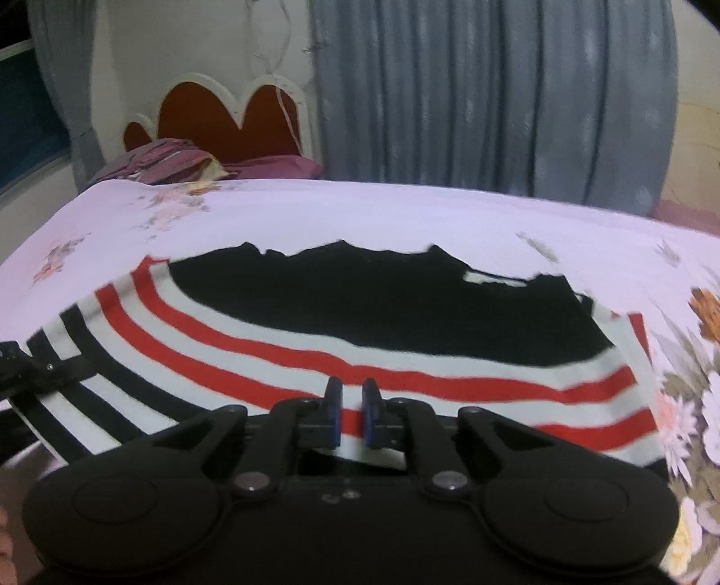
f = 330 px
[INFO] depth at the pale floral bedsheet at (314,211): 417 millimetres
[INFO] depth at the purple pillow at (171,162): 1202 millimetres
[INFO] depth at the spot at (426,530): 44 millimetres
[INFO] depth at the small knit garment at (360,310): 269 millimetres
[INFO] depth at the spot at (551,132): 1002 millimetres
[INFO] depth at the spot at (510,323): 234 millimetres
